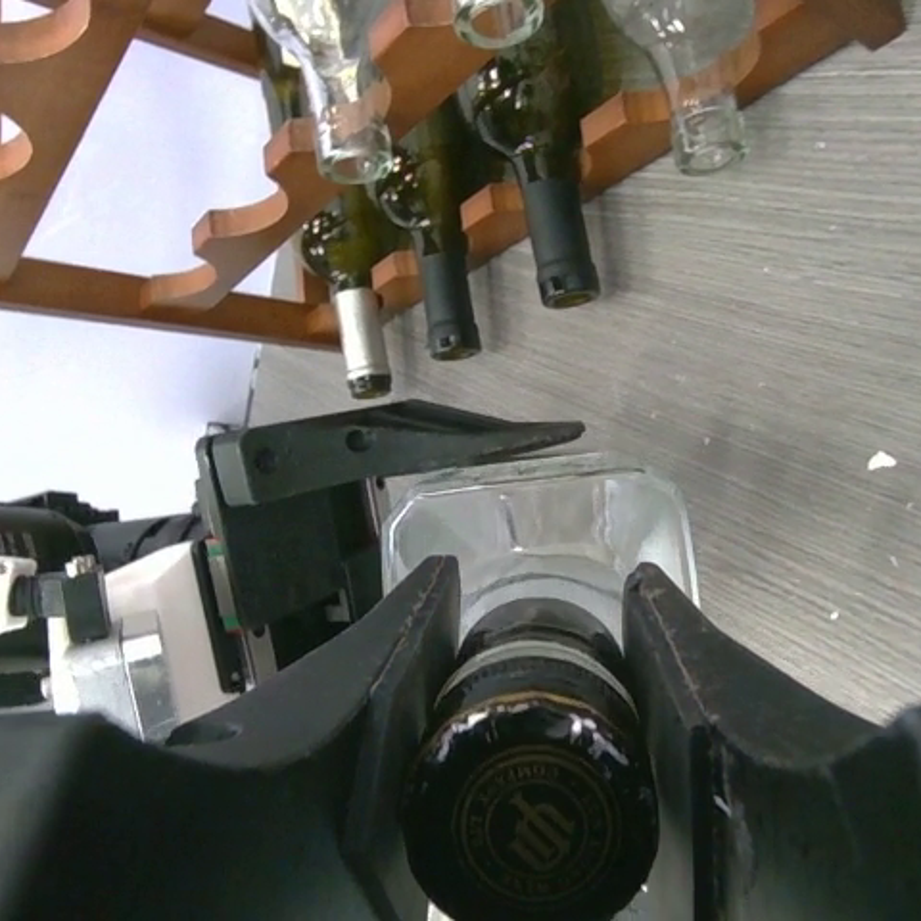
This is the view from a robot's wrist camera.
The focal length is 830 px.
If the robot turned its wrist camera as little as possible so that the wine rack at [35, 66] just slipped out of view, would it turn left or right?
Right
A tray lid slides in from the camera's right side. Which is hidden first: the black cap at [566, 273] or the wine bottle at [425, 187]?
The black cap
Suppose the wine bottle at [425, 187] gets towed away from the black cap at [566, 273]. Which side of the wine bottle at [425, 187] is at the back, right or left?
Right
